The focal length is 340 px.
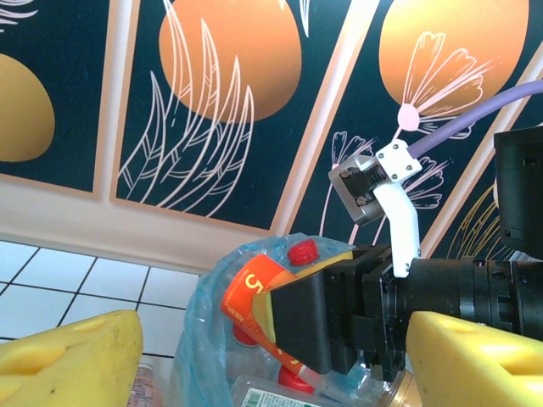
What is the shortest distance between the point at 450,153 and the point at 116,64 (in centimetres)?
63.2

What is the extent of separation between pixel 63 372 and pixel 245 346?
22.7 centimetres

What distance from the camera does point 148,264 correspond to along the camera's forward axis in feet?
2.195

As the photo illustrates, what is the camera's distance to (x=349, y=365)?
0.189 meters

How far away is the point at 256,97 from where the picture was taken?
576 millimetres

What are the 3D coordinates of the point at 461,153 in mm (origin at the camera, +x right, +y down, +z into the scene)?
(385, -105, 667)

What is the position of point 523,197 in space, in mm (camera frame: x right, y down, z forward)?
(118, -3, 154)

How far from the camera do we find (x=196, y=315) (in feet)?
0.784

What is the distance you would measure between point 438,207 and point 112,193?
0.668 metres

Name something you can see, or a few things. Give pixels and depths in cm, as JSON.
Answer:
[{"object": "painted back wall", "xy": [221, 102], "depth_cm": 57.4}]

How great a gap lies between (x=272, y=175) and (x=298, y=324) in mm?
467

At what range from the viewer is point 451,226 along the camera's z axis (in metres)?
0.752

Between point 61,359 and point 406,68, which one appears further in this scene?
point 406,68

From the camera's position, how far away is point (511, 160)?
158mm

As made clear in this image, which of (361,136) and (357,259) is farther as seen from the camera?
(361,136)

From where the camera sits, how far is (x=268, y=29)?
52.8 cm

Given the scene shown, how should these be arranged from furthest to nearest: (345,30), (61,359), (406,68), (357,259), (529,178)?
1. (406,68)
2. (345,30)
3. (357,259)
4. (529,178)
5. (61,359)

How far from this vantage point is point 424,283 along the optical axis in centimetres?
18.5
